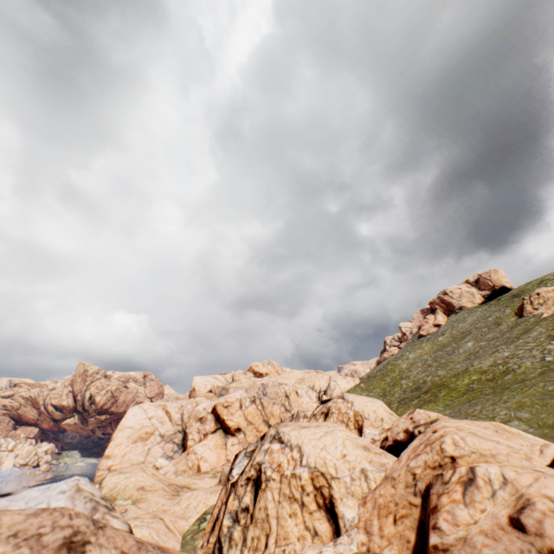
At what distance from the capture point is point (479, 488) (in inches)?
347

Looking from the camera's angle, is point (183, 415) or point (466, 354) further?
point (183, 415)

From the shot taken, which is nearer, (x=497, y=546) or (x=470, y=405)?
(x=497, y=546)

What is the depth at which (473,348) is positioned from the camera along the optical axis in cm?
6350

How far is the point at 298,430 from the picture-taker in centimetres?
1852

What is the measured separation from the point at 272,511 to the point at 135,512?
13.6 metres

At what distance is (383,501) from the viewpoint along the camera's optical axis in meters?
11.9

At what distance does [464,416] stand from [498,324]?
6104cm

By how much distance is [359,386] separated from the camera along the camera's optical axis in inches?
2950

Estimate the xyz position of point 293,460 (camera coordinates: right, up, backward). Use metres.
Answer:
(1.00, -10.83, -16.39)

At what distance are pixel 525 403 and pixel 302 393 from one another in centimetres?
6215

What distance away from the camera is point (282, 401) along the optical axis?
229 ft

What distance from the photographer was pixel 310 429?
60.8 feet

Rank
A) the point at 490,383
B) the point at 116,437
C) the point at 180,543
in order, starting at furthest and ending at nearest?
1. the point at 116,437
2. the point at 490,383
3. the point at 180,543

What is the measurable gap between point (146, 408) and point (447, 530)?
273ft

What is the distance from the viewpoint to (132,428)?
70438 millimetres

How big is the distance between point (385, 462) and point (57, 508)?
1575 cm

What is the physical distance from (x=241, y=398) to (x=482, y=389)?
5044 centimetres

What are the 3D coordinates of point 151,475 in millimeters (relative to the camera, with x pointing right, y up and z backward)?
(-14358, -22647, -31578)

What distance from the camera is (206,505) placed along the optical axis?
22.0 m

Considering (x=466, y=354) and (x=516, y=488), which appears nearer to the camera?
(x=516, y=488)

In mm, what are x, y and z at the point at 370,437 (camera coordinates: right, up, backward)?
(8545, -14746, -25438)

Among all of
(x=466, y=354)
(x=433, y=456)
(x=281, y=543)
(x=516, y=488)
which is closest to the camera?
(x=516, y=488)
